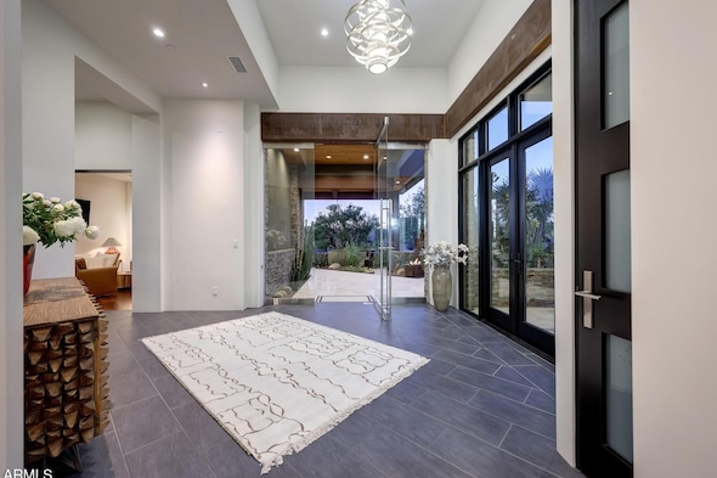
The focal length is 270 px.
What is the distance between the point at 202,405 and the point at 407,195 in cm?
475

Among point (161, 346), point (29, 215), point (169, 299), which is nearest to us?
point (29, 215)

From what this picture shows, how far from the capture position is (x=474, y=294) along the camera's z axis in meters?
4.52

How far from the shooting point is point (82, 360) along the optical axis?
1.22 m

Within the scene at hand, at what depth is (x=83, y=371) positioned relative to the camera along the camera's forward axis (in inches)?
48.5

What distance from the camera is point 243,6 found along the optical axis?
125 inches

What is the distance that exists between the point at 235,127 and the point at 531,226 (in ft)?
15.4

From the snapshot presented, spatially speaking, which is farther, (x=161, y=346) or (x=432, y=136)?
(x=432, y=136)

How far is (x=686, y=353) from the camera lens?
102 cm

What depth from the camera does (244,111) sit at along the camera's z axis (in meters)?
4.80

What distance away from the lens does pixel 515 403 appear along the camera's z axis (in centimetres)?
211

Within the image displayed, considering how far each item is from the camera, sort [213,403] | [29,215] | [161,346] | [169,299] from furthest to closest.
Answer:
[169,299] → [161,346] → [213,403] → [29,215]

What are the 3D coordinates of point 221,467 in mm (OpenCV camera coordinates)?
(-750, 1251, 1492)

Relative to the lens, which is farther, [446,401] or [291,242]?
[291,242]

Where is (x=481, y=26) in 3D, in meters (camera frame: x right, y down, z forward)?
(1.69, -2.92, 3.81)

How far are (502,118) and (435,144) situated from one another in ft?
4.99

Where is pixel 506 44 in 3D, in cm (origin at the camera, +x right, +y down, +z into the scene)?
(170, -225, 321)

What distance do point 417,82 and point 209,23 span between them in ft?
11.5

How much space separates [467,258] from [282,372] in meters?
3.46

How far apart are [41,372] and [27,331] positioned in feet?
0.65

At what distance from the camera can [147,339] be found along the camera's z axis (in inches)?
131

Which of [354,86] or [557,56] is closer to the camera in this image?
[557,56]

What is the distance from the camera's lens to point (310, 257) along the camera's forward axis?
18.8ft
